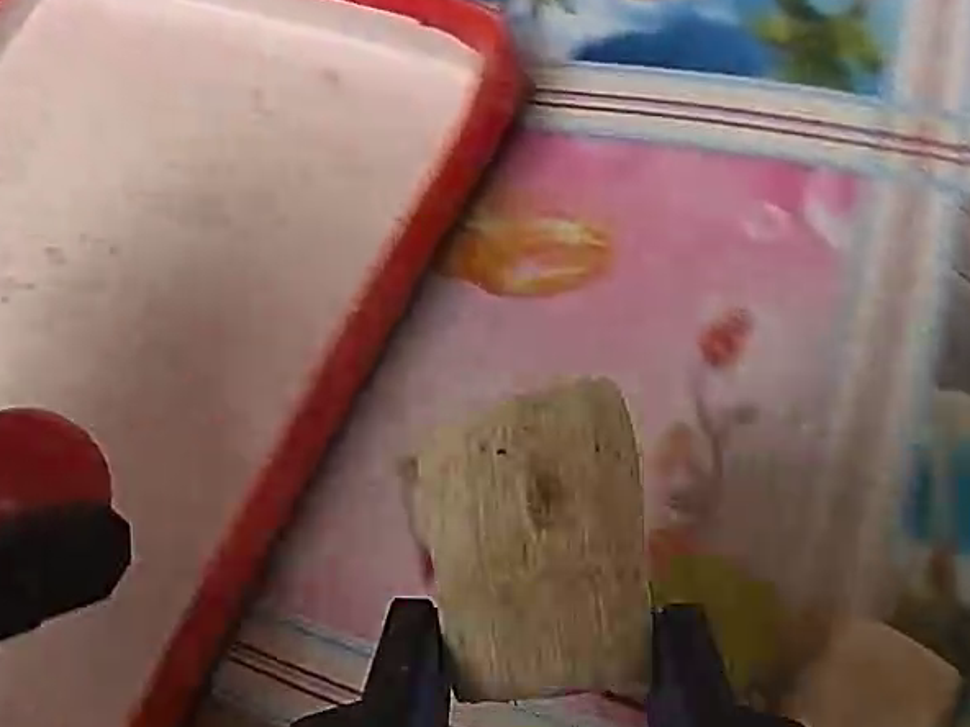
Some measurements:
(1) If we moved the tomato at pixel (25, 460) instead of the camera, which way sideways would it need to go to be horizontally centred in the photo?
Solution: Right.
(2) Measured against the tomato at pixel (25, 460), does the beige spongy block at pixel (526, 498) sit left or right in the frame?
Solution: Right.
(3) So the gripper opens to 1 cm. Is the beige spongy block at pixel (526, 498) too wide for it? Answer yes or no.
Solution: Yes.
